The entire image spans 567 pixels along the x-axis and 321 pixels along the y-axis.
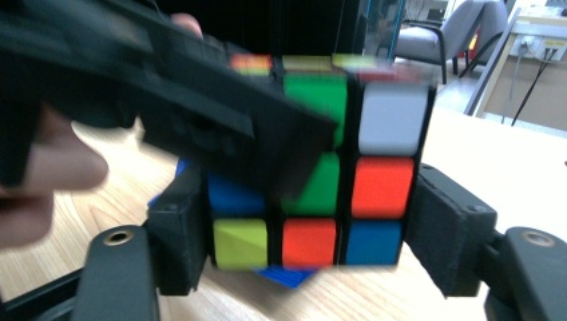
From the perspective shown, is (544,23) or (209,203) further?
(544,23)

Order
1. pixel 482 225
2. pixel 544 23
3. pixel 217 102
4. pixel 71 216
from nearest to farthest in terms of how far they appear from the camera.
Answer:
pixel 217 102, pixel 482 225, pixel 71 216, pixel 544 23

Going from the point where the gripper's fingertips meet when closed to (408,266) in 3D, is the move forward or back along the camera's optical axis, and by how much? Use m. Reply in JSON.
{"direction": "forward", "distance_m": 0.090}

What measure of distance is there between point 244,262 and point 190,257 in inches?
0.89

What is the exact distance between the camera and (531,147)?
367mm

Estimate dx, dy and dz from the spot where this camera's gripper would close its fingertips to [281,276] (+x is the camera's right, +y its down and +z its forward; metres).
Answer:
(-0.009, 0.059, 0.051)

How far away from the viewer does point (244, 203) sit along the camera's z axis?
92 mm

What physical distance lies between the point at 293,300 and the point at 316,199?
0.111 m

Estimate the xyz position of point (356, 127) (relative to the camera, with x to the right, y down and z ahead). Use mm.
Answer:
(22, -10, 85)

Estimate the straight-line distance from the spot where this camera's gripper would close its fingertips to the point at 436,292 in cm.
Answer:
14.1

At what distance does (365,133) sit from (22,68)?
0.077 metres

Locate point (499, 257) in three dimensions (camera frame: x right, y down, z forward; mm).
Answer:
(55, 25, 73)

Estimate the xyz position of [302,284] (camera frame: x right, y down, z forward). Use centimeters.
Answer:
(1.3, 8.0, 18.7)

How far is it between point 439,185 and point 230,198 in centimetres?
6.7

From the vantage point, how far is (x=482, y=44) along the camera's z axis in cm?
304.8

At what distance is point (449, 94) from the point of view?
259.6 centimetres

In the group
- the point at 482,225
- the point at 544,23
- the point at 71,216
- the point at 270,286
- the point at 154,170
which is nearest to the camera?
the point at 482,225

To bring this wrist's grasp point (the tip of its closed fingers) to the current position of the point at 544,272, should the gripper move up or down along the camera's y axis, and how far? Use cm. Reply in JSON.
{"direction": "down", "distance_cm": 1.7}

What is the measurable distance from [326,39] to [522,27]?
2.583 feet

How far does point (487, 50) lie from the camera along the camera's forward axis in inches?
118.15

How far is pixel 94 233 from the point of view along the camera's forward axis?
0.218 metres

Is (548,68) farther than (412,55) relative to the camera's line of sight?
No

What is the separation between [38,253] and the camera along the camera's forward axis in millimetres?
202

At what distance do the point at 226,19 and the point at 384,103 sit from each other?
137.5cm

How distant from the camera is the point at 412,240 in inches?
4.01

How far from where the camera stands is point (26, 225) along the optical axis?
91 millimetres

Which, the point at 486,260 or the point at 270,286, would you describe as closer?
the point at 486,260
